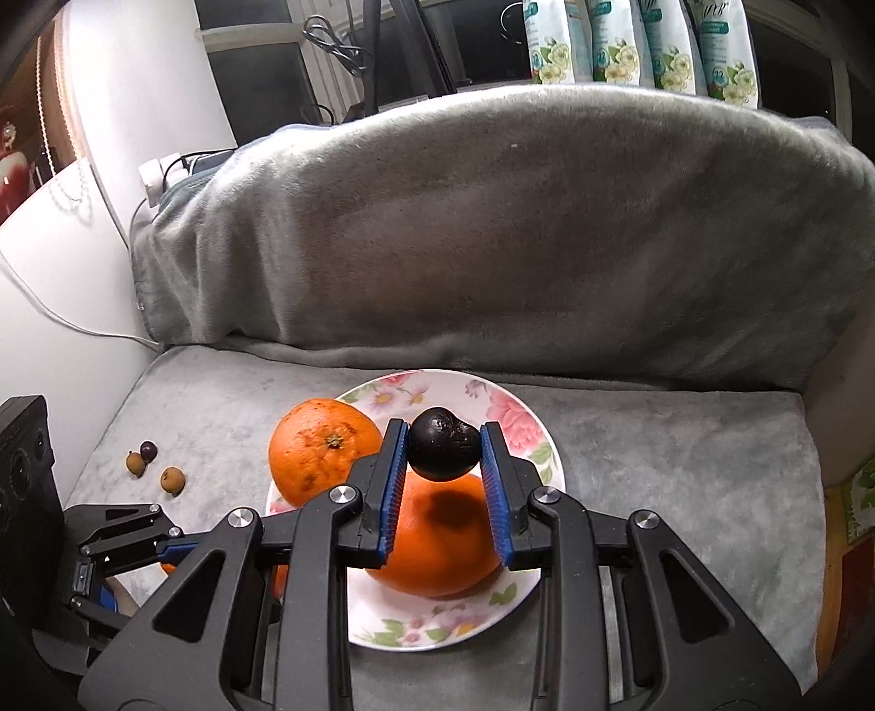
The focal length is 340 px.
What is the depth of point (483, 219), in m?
0.177
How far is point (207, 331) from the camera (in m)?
0.353
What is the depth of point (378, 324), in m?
0.266
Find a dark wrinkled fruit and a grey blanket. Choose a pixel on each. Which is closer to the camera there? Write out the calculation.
Dark wrinkled fruit: at (442, 452), depth ≈ 11.0 cm
Grey blanket: at (684, 465), depth ≈ 15.9 cm
Depths: 11.0 < 15.9
Closer to the camera: dark wrinkled fruit
